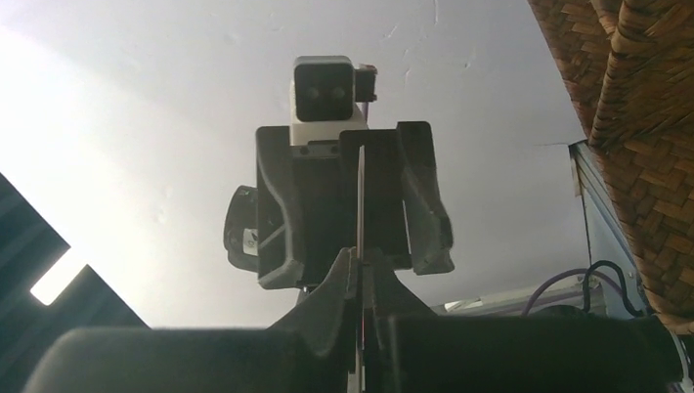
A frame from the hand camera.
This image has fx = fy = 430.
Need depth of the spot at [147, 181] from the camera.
The spot at [147, 181] sits about 75.1cm away.
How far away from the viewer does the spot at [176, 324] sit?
I'd say 98.0cm.
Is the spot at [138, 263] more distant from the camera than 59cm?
Yes.
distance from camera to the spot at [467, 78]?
Depth: 57.8cm.
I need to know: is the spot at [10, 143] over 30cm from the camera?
Yes.
